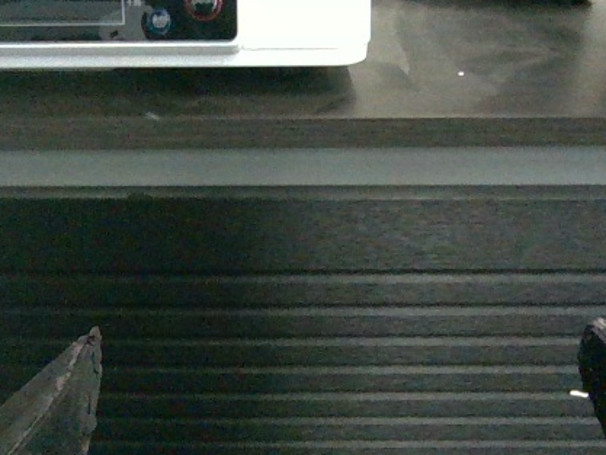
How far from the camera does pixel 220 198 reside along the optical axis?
0.919 ft

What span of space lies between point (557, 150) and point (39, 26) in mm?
239

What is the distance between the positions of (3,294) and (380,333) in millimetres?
202

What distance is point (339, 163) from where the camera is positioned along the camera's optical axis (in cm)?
27.3

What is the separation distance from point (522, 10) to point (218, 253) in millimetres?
328

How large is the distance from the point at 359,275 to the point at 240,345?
74mm

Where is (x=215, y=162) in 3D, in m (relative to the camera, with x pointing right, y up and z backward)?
(-0.041, 0.031, -0.279)

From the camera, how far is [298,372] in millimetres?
336

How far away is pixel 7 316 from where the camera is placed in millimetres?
320

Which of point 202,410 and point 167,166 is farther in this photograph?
point 202,410

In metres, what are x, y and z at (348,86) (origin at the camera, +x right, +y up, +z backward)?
(0.022, 0.070, -0.294)

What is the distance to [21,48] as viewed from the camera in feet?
0.866

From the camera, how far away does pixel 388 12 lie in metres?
0.461

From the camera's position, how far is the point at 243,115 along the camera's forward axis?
0.262 metres

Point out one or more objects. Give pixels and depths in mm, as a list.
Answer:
- checkout (269, 339): 319 mm

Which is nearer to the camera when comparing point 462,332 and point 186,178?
point 186,178

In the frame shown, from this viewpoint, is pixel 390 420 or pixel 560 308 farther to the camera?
pixel 390 420

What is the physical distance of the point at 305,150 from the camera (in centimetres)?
27.0
